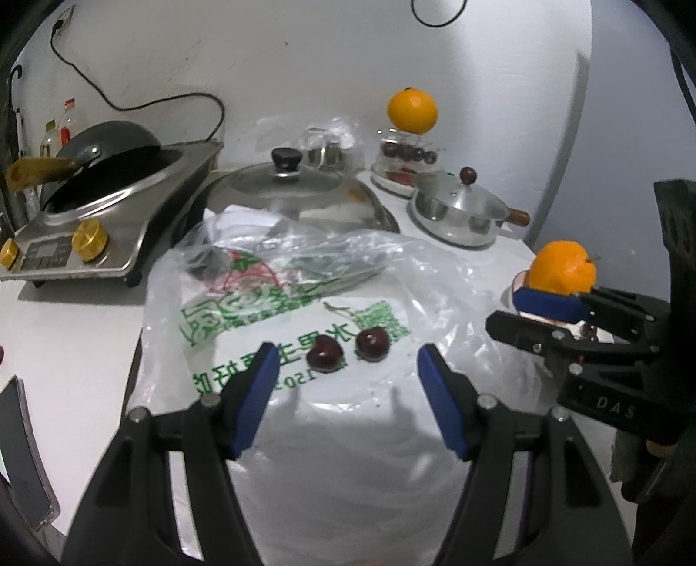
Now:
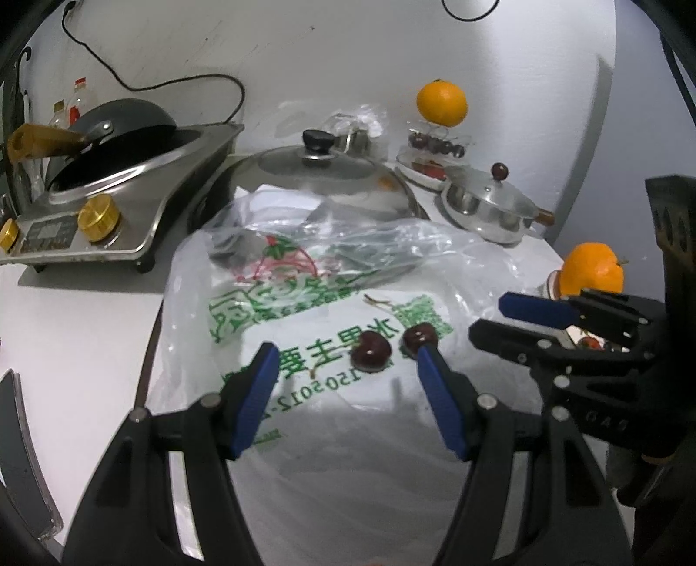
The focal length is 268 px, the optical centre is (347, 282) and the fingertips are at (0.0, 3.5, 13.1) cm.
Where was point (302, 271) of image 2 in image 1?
[265, 281]
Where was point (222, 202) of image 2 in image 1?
[199, 220]
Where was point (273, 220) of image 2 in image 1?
[237, 237]
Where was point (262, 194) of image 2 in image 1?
[228, 214]
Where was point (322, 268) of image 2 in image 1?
[283, 278]
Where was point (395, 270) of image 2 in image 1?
[354, 278]
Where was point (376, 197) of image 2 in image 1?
[344, 209]
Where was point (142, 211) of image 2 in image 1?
[127, 233]
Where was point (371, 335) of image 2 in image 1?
[324, 339]
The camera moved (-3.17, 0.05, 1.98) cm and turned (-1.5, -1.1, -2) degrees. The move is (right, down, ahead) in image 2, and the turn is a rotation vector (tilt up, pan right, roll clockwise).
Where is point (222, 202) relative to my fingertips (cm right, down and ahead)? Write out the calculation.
Match in image 1: (199, 220)
Lens distortion: too large to triangulate
Depth by eye ≈ 25.8 cm
Right of the camera ≈ -13.5 cm
Down from the camera ≈ -8.6 cm
From the fingertips = (right, down, depth) - fingertips = (-13.5, -8.6, 25.8) - (0.0, 3.5, 13.1) = (-13.5, -12.1, 12.7) cm
Would closing now pinch that exact spot? no
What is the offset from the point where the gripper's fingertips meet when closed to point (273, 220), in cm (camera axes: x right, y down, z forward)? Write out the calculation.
Match in image 1: (237, 237)
Lens distortion: too large to triangulate
Depth by eye ≈ 19.0 cm
Right of the camera ≈ -5.5 cm
Down from the camera ≈ -4.6 cm
From the fingertips = (right, down, depth) - fingertips = (-5.5, -4.6, 19.0) - (0.0, 3.5, 13.1) = (-5.5, -8.1, 5.9) cm
Would closing now pinch that exact spot? no
